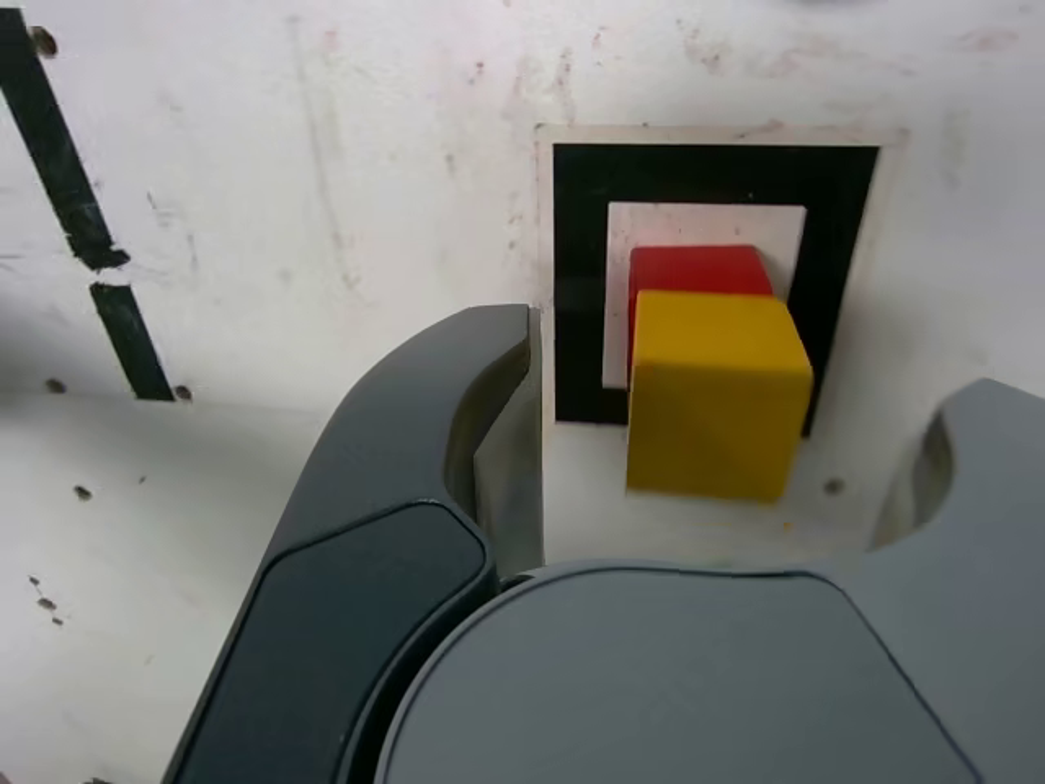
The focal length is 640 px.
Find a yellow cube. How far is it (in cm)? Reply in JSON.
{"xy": [720, 366], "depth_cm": 14.5}
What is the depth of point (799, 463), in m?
0.250
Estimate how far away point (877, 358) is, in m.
0.221
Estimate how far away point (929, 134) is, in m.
0.181
